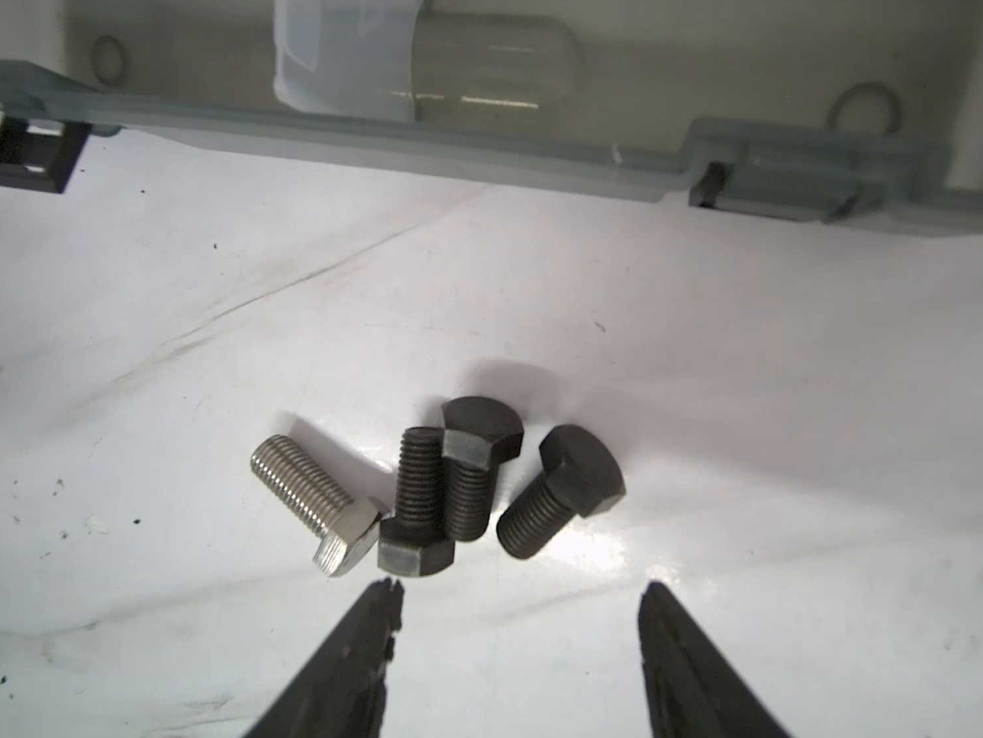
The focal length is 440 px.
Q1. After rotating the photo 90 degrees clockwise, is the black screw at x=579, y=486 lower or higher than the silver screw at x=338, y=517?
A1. lower

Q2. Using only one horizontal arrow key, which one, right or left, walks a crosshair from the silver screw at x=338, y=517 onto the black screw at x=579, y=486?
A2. right

